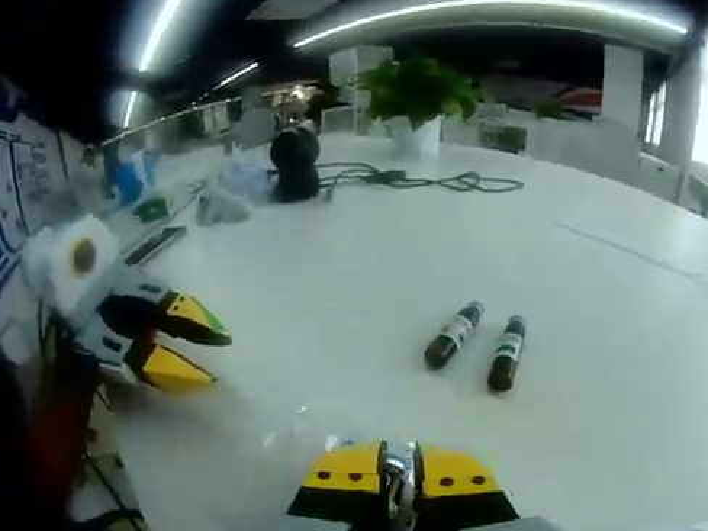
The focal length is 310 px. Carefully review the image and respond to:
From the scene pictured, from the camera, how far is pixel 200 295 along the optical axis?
325 mm

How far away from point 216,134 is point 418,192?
5566 mm

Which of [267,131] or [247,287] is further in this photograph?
[267,131]

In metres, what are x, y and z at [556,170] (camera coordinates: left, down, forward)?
(-0.575, -0.299, 0.729)

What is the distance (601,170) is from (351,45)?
175.78 inches

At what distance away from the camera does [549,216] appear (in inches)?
16.67

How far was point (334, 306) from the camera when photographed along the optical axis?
0.907 feet

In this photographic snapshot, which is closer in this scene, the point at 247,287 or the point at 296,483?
the point at 296,483

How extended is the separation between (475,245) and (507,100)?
15.681 feet

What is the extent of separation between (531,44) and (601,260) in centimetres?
492.4

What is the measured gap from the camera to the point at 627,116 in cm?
261.3

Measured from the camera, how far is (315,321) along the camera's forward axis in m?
0.263

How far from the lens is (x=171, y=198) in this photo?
723mm

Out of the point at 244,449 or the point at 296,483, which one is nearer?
the point at 296,483

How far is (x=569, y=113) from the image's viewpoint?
130.73 inches

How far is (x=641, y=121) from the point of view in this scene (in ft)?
8.039

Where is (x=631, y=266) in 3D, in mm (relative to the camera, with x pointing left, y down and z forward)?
(-357, -10, 279)
